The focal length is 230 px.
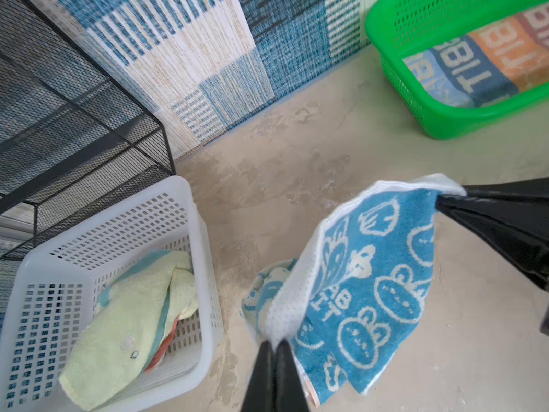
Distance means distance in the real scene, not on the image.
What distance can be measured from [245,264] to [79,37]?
0.40 metres

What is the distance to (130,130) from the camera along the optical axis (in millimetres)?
427

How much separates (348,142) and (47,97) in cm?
49.8

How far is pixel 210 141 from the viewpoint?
532 millimetres

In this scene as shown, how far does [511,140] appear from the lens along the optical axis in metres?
0.33

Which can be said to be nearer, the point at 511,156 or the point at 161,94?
the point at 511,156

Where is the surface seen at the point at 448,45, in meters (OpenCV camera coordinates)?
(0.292, -0.251, 0.377)

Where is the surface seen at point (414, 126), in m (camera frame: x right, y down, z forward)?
(0.233, -0.124, 0.379)

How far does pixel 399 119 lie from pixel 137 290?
0.47 meters

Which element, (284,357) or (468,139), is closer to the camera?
(284,357)

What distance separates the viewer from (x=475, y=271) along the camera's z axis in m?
0.29

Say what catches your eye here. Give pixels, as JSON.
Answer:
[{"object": "blue rabbit towel", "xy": [380, 272]}]

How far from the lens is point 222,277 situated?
394 mm

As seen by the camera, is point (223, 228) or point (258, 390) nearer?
point (258, 390)

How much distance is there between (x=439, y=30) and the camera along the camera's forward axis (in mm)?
409

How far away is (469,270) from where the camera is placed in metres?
0.29

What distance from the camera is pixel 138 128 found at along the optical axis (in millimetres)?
442

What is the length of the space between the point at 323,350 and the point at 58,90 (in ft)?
1.74
